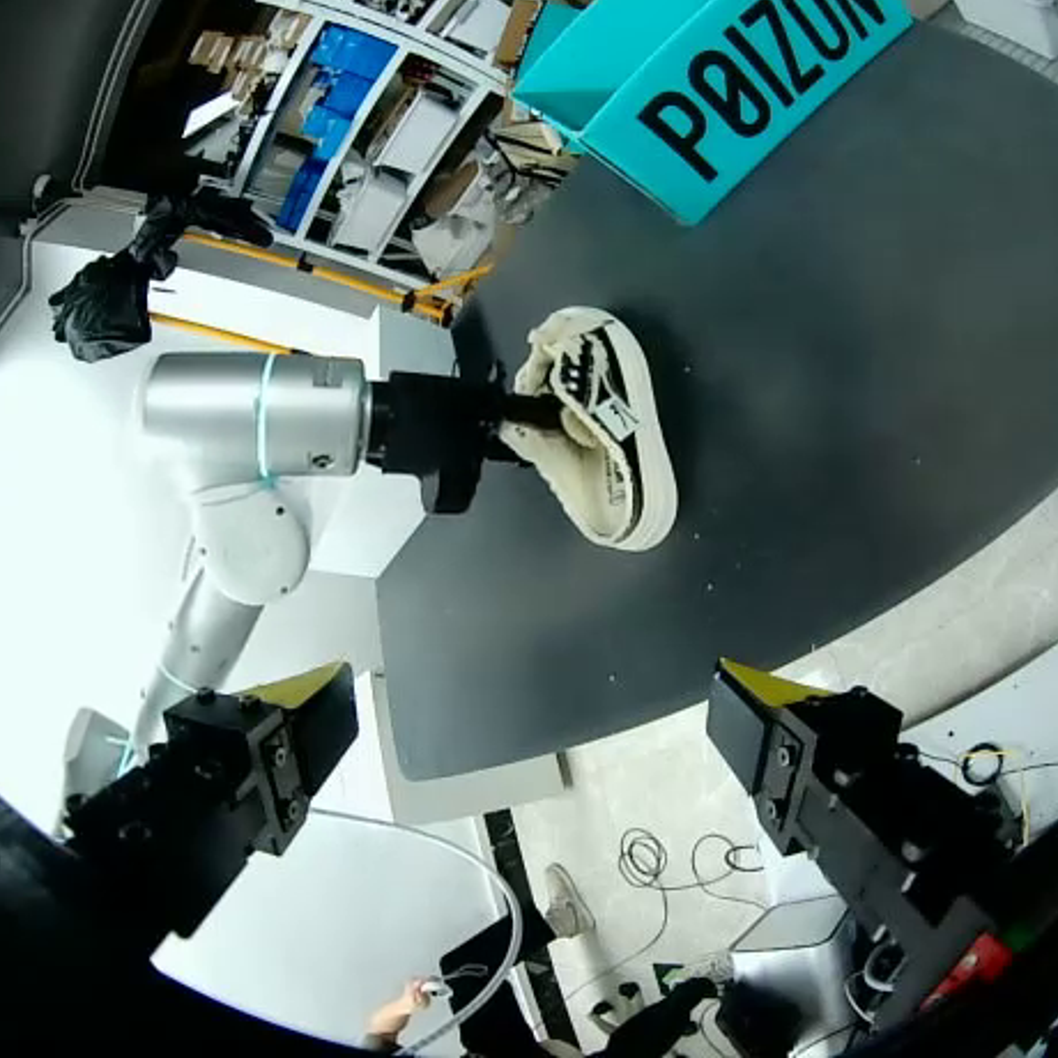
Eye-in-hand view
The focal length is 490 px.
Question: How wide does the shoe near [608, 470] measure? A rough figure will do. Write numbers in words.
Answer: twelve centimetres

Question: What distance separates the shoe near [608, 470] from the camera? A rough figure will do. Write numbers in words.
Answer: forty centimetres

